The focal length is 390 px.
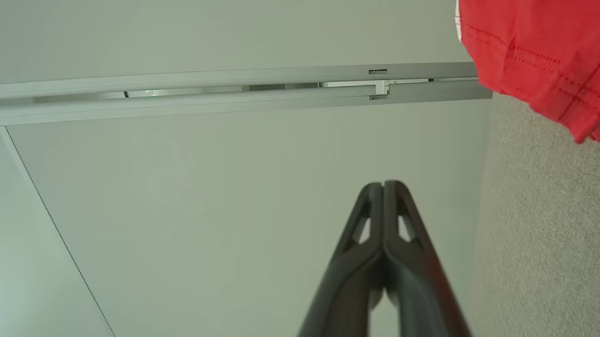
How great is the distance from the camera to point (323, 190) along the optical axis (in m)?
0.696

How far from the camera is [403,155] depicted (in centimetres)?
64.2

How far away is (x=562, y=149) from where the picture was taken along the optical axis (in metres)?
0.225

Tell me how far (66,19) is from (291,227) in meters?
0.484

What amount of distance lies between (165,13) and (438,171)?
0.497m

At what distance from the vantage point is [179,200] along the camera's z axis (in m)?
0.752

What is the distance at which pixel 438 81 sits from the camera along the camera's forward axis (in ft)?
1.891

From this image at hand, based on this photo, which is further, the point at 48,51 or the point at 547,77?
the point at 48,51

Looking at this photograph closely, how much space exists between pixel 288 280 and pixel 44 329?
598 mm

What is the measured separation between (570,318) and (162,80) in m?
0.621

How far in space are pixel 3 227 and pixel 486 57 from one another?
0.968m

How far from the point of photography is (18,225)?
846mm

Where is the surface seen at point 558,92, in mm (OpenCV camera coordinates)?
(90, -27, 120)

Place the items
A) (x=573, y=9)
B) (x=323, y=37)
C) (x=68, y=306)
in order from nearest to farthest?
(x=573, y=9) → (x=323, y=37) → (x=68, y=306)

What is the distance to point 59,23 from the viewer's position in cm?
64.3

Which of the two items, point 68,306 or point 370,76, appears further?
point 68,306

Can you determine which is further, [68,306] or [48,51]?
[68,306]

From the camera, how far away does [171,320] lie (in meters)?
0.902

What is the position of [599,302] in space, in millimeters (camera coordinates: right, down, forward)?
(166, 76, 189)

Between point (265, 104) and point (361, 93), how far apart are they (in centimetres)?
15.4

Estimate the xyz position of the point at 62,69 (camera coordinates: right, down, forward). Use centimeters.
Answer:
(-37.2, -15.8, 67.6)

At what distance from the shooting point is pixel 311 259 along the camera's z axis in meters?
0.769

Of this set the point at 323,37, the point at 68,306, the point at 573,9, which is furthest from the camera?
the point at 68,306
